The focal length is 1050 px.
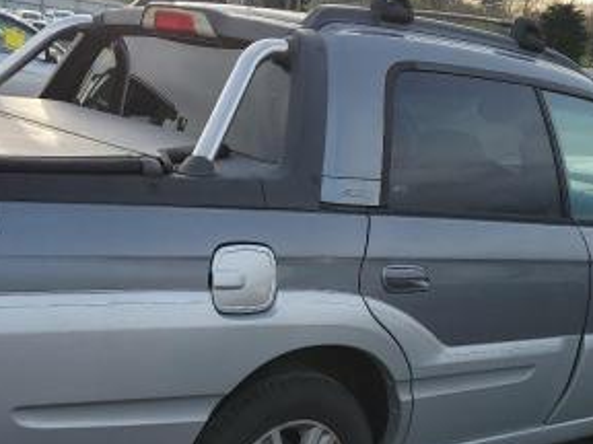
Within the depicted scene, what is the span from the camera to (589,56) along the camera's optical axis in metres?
77.0

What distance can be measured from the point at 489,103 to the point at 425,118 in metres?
0.36

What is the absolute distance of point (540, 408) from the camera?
3886 mm

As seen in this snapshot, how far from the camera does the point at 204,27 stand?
11.9ft

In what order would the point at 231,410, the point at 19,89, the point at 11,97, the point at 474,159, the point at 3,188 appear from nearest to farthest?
the point at 3,188
the point at 231,410
the point at 474,159
the point at 11,97
the point at 19,89

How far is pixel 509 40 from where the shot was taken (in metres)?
4.13

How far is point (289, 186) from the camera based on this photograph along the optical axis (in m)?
2.97

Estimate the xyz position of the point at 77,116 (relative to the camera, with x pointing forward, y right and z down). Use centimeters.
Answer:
(375, -78, -38)

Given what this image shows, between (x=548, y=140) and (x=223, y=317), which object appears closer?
(x=223, y=317)

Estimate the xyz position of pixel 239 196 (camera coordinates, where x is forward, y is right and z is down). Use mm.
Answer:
(2841, -154, -68)

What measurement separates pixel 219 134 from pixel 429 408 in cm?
116

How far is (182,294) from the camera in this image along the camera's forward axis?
268 cm

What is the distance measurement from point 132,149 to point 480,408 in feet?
5.00

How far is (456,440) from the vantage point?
3625 millimetres

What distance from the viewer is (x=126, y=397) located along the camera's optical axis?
2.61m

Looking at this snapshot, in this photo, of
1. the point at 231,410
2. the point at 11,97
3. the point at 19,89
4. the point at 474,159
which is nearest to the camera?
the point at 231,410

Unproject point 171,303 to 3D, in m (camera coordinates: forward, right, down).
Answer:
(2.66, -0.32, 0.21)

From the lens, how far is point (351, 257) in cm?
308

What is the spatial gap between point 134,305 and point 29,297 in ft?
0.89

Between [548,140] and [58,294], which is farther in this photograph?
[548,140]

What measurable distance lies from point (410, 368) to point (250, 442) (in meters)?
0.63

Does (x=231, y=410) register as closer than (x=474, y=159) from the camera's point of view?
Yes

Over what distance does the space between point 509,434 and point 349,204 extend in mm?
1251
